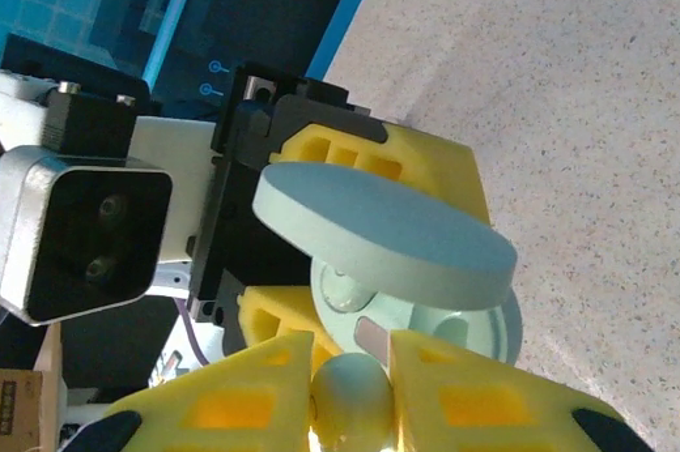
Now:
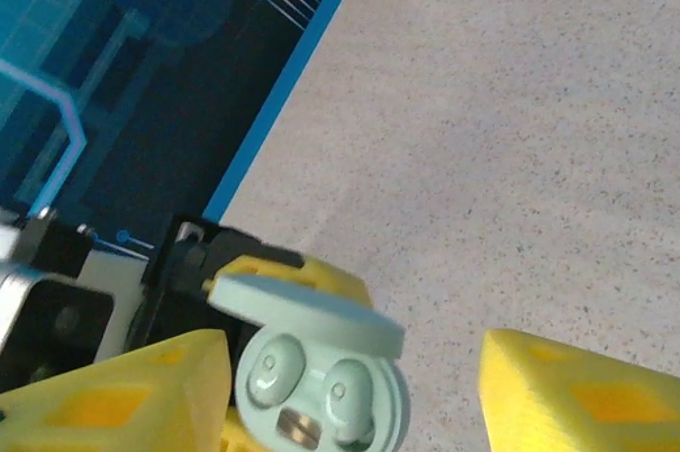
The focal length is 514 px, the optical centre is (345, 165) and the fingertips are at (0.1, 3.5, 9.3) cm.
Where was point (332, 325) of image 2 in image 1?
[400, 273]
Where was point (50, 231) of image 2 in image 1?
[74, 111]
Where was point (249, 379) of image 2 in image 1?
[322, 282]
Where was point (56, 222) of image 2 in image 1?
[81, 98]
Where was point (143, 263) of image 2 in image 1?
[210, 125]
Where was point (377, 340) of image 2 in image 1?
[467, 294]
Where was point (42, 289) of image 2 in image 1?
[71, 181]
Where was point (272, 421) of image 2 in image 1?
[350, 327]
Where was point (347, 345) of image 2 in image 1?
[423, 301]
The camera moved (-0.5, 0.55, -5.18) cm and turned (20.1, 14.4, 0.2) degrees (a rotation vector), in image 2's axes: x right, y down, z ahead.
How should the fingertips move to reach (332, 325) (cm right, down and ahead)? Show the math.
Same point in image 1: (400, 273)
Lens distortion: small
Without the rotation = (400, 273) rotated by (-20.1, -14.4, -0.2) degrees = (268, 488)
Parallax in y = 488 - 325 = 163 px
Pixels from centre = 488 - 165 = 323 px
Depth = (focal length · move down - pixels from centre · move ahead) / parallax = (514 · 0.55 - 323 · (-5.18)) / 163 = (282.7 - (-1673.14)) / 163 = 1955.84 / 163 = 12.0 cm
Right of the camera = (x - centre x) · depth / focal length = (332 - 345) · 12.0 / 514 = -0.3 cm
Down from the camera = (y - centre y) · depth / focal length = (325 - 165) · 12.0 / 514 = 3.7 cm
From the fingertips = (right, down, depth) - fingertips = (-0.3, 3.7, 12.0) - (0.1, 3.5, 9.3) = (-0.4, 0.2, 2.7) cm
Between the fingers? no
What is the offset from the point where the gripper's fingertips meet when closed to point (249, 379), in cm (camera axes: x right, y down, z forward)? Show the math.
Same point in image 1: (322, 282)
Lens distortion: small
Without the rotation = (322, 282) rotated by (-20.1, -14.4, -0.2) degrees = (172, 511)
Parallax in y = 511 - 379 = 132 px
Pixels from centre = 511 - 165 = 346 px
Depth = (focal length · move down - pixels from centre · move ahead) / parallax = (514 · 0.55 - 346 · (-5.18)) / 132 = (282.7 - (-1792.28)) / 132 = 2074.98 / 132 = 15.7 cm
Right of the camera = (x - centre x) · depth / focal length = (249 - 345) · 15.7 / 514 = -2.9 cm
Down from the camera = (y - centre y) · depth / focal length = (379 - 165) · 15.7 / 514 = 6.5 cm
From the fingertips = (right, down, depth) - fingertips = (-2.9, 6.5, 15.7) - (0.1, 3.5, 9.3) = (-3.0, 3.0, 6.4) cm
Between the fingers? no
